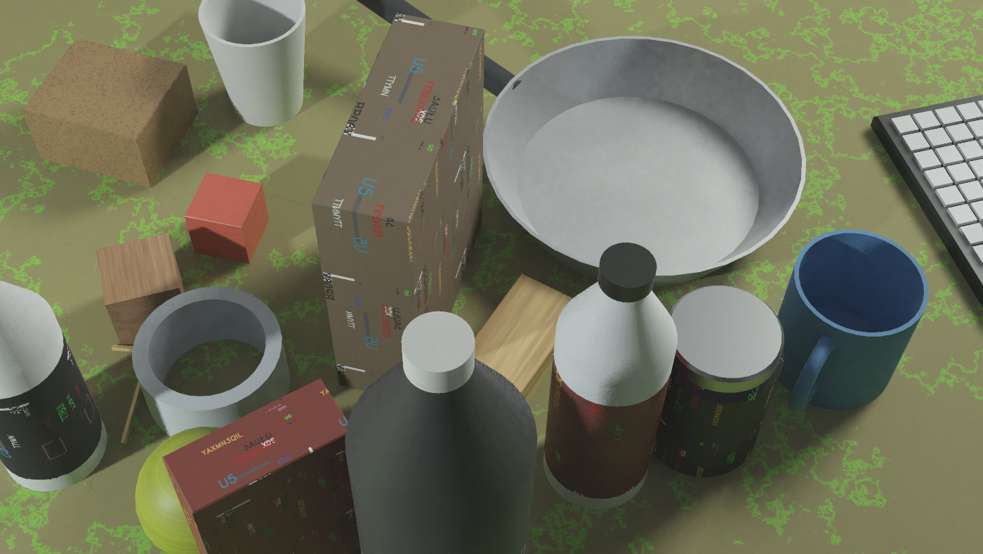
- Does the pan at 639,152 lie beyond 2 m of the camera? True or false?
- false
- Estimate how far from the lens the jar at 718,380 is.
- around 0.739 m
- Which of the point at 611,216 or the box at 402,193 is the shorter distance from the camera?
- the box at 402,193
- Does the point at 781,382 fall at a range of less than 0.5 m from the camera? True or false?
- false
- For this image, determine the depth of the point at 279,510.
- around 0.671 m
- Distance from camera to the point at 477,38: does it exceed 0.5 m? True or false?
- true
